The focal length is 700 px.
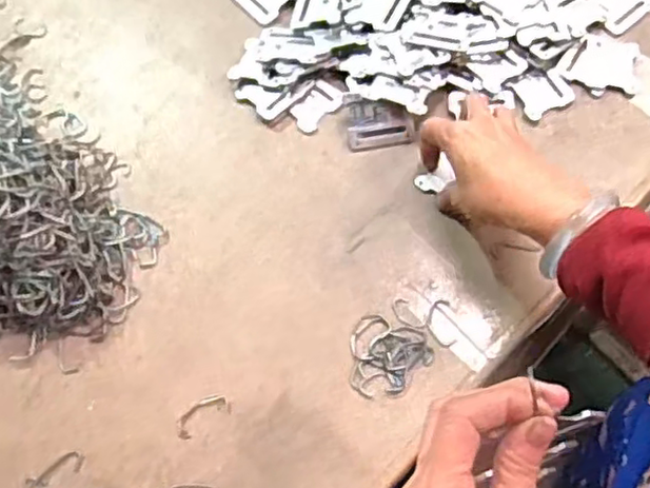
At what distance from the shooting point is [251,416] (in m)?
0.481

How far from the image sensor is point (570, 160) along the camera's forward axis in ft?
1.699

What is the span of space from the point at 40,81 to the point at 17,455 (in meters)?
0.292

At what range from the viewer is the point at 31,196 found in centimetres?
50.3

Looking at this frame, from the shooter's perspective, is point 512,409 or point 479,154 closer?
point 512,409

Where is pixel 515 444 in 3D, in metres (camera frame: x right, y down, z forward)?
(0.082, 0.086, 0.292)

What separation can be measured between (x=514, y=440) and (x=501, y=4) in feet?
1.257

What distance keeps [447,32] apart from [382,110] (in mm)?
83

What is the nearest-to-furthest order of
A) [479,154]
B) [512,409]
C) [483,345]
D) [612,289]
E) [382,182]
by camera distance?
[512,409]
[612,289]
[479,154]
[483,345]
[382,182]

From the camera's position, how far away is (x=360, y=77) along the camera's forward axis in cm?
55.5

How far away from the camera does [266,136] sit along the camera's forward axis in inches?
22.25

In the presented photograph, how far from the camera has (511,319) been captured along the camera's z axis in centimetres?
47.7

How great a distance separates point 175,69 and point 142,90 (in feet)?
0.101

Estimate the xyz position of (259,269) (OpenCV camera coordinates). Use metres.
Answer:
(-0.043, 0.018, 0.519)

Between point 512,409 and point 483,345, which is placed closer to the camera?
point 512,409

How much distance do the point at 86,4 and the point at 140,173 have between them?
18.0cm

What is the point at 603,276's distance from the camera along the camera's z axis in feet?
1.168

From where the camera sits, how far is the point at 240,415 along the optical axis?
482mm

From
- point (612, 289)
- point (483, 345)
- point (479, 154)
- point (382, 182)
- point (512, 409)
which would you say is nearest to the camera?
point (512, 409)

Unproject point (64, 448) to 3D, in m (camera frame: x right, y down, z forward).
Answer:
(-0.160, 0.130, 0.490)

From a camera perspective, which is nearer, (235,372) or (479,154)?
(479,154)

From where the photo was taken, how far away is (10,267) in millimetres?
498

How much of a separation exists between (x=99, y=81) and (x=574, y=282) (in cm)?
42.2
